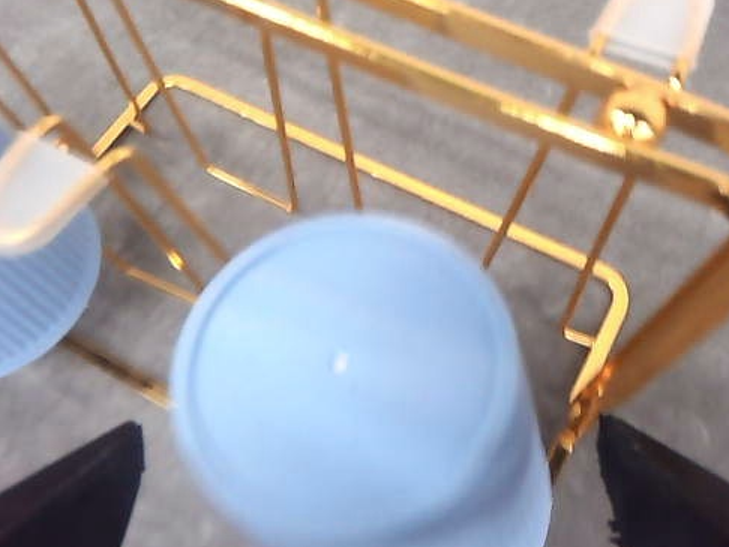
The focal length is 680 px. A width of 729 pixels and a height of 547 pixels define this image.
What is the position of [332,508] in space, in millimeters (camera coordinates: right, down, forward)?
(-5, 35, 100)

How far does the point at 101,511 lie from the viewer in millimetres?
106

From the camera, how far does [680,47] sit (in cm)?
12.8

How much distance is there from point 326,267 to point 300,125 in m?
0.200

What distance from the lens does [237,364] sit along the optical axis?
4.32 inches

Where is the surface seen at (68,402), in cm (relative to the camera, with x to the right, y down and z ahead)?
(-11.2, 4.9, 25.8)

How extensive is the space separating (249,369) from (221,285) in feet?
0.052

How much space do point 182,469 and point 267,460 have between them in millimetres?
157

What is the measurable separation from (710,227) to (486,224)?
8.8cm

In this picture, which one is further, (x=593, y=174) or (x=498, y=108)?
(x=593, y=174)

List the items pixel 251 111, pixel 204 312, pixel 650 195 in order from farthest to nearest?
1. pixel 251 111
2. pixel 650 195
3. pixel 204 312

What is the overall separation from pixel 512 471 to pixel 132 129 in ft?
0.814

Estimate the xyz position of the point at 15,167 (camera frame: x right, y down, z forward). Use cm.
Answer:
(-6.5, -2.0, 12.8)

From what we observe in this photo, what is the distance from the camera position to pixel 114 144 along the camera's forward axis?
30.5 centimetres

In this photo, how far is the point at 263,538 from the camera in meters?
0.101

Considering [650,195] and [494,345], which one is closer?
[494,345]

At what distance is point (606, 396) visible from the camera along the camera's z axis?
164mm

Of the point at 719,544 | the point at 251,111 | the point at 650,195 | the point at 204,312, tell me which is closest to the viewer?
the point at 719,544

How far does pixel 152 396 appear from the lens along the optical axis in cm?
25.6

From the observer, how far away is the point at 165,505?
24.1cm

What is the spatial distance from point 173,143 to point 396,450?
23.6cm

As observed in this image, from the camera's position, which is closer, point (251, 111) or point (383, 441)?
point (383, 441)

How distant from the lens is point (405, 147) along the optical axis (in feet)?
0.968
